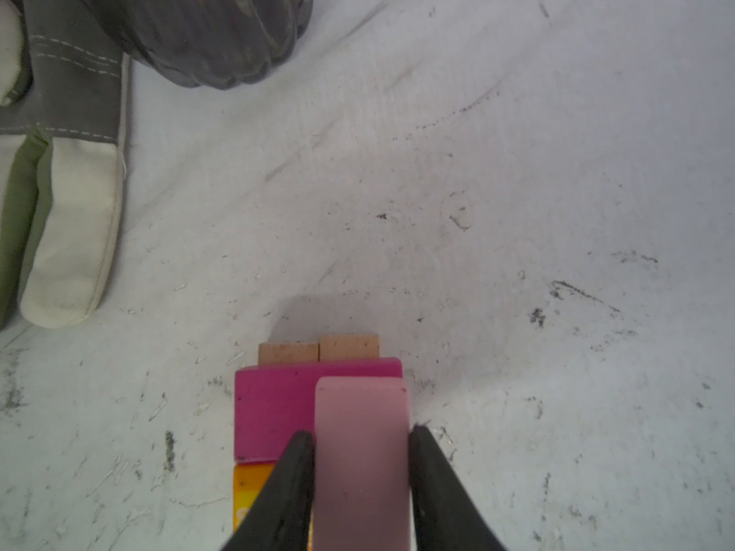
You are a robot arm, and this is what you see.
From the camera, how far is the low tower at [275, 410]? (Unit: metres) ~0.109 metres.
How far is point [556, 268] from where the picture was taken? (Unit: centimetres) ~15.1 centimetres.
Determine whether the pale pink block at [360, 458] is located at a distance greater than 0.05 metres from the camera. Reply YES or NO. YES.
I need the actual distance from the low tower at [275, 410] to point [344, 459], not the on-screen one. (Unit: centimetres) ~3.2 centimetres.
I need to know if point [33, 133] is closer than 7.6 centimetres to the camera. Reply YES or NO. NO.
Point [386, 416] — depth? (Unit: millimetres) ~92 millimetres.
